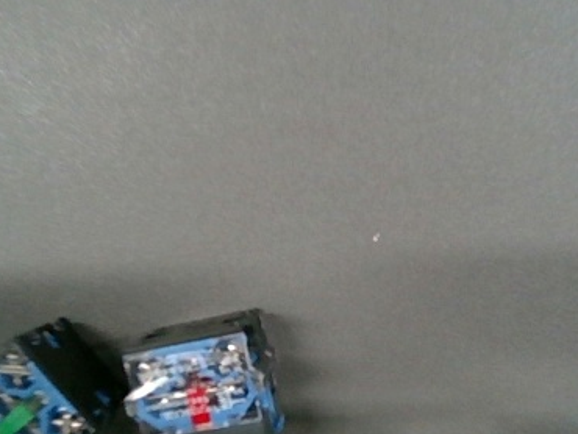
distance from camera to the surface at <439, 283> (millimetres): 176
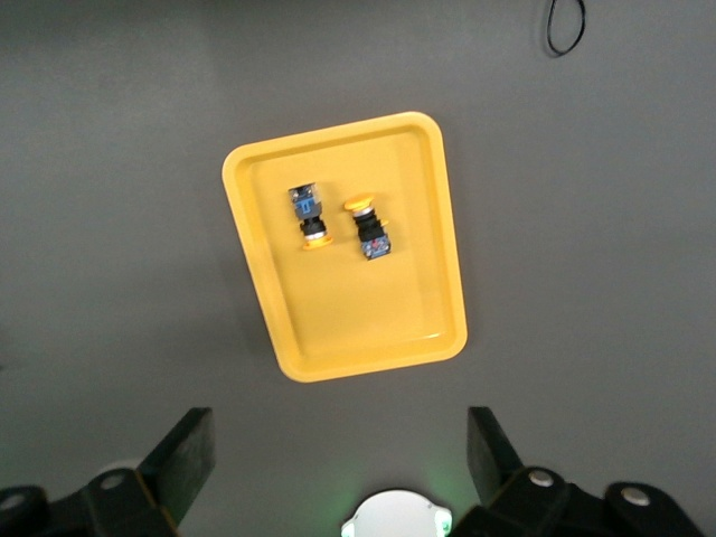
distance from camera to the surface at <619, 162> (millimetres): 541
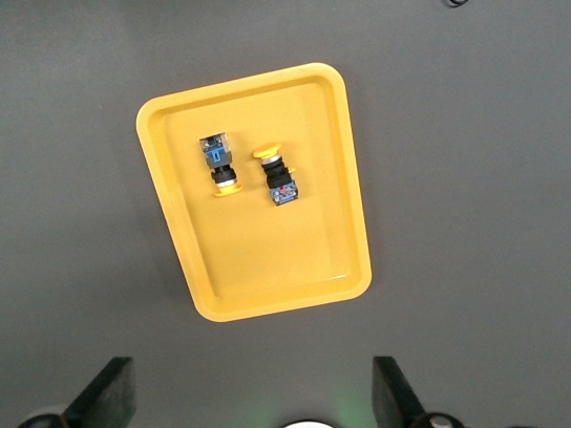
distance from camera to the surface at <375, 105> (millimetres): 539
